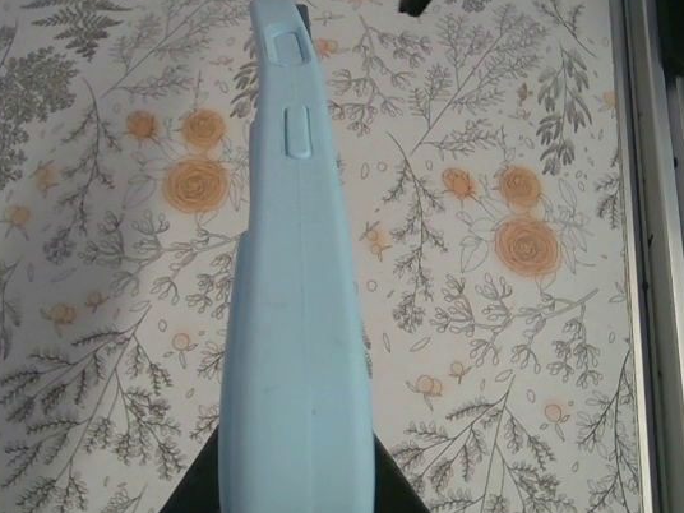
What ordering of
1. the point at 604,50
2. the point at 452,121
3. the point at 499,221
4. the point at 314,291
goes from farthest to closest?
1. the point at 604,50
2. the point at 452,121
3. the point at 499,221
4. the point at 314,291

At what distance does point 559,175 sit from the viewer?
1.203ft

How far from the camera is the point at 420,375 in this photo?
0.307 meters

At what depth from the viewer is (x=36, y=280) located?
293 millimetres

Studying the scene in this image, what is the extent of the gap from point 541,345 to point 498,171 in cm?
11.1

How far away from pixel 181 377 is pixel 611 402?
0.764 ft

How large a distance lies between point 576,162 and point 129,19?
12.45 inches

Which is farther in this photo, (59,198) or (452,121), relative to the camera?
(452,121)

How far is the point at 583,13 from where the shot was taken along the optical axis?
0.423m

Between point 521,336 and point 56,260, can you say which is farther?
point 521,336

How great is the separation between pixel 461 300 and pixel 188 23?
0.854 ft

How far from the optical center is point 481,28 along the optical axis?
0.404 meters

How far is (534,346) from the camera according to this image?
0.323 m

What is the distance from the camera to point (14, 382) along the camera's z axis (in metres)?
0.273

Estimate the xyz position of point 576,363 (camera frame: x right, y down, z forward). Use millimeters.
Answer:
(129, 59, 323)

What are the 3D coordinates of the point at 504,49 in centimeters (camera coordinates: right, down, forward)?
(11.4, -14.7, 40.0)

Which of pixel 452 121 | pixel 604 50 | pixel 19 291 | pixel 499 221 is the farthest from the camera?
pixel 604 50

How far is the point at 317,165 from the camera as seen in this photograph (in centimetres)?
8.6

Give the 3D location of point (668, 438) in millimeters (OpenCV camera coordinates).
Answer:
(173, 97, 317)

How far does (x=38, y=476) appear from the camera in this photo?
260 mm

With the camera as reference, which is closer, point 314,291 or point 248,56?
point 314,291

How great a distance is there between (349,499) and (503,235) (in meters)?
0.300
